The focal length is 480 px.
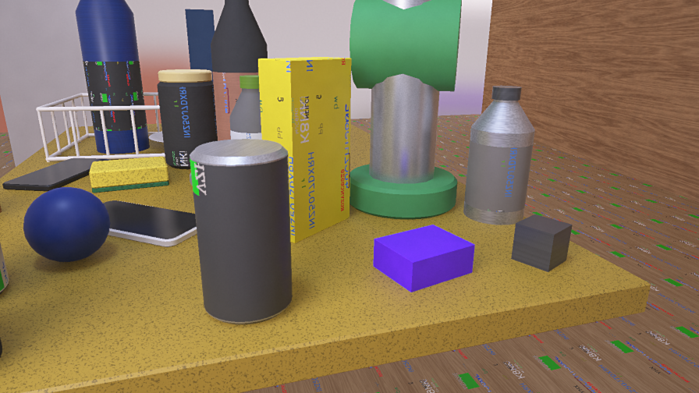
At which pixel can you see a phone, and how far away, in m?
(53, 175), 0.664 m

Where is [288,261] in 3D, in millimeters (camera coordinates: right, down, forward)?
(-44, 47, 345)

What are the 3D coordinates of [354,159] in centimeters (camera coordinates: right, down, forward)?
(0.9, -6.3, 81.0)

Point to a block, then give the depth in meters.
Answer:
(423, 256), 0.383 meters

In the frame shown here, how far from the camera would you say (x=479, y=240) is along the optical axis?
48.5 cm

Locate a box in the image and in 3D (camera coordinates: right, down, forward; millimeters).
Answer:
(310,135), at (-37, -59, 459)

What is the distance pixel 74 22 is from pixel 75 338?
1.791 meters

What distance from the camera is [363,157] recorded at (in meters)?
0.827

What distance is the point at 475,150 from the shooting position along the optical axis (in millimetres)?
522

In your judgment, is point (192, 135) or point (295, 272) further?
point (192, 135)

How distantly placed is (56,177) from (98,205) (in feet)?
0.981

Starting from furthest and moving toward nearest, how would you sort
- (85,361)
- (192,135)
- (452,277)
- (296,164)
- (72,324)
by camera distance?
1. (192,135)
2. (296,164)
3. (452,277)
4. (72,324)
5. (85,361)

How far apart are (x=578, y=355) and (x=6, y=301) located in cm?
139.0

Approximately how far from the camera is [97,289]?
38.2 cm

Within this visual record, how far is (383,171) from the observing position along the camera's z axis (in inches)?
21.91

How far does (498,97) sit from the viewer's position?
0.507 metres

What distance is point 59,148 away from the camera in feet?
2.671

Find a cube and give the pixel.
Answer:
[541,242]

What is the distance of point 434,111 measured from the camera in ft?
1.782

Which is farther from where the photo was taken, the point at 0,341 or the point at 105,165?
the point at 105,165

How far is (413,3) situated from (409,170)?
17.9cm
